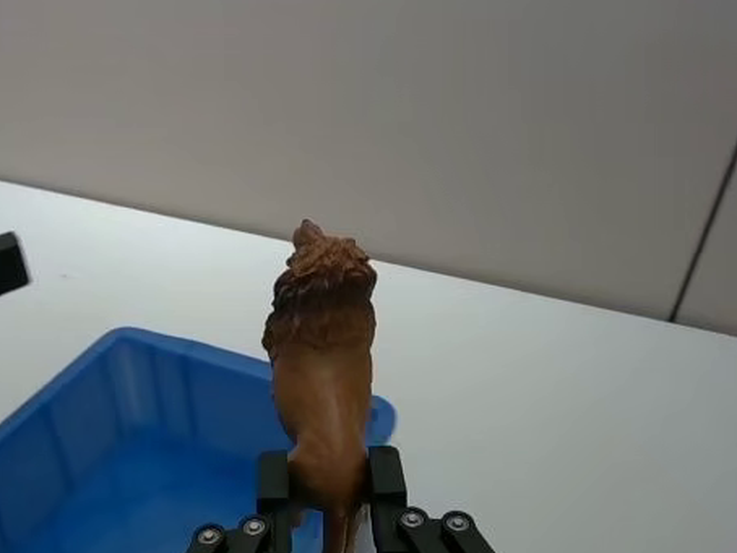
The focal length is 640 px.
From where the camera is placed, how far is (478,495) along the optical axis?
38.3 cm

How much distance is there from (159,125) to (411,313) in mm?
310

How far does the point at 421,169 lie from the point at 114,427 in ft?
1.076

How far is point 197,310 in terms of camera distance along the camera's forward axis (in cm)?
52.0

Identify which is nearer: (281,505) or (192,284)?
(281,505)

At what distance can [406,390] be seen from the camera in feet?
1.503

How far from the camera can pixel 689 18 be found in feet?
1.477

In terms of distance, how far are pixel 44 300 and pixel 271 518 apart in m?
0.449

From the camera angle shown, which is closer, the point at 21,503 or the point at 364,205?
the point at 21,503

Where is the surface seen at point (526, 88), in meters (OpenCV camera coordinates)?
(0.119, -0.142, 0.502)

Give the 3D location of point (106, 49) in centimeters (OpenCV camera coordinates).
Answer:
(-24.7, -21.4, 59.0)

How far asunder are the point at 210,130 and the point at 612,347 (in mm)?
401

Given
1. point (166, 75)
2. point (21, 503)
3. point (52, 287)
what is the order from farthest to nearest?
point (166, 75), point (52, 287), point (21, 503)

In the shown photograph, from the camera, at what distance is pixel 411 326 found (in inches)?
20.42

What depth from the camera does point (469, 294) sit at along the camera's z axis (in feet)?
1.841

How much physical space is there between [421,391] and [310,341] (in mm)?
299

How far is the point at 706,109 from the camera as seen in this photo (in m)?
0.473

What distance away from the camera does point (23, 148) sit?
2.231ft

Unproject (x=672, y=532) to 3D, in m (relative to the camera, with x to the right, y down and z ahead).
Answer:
(0.173, 0.146, 0.371)

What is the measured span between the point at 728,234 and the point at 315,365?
0.449 m

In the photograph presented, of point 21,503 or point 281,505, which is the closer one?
point 281,505

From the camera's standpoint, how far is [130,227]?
624 millimetres

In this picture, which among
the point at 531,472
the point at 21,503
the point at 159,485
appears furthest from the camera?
the point at 531,472
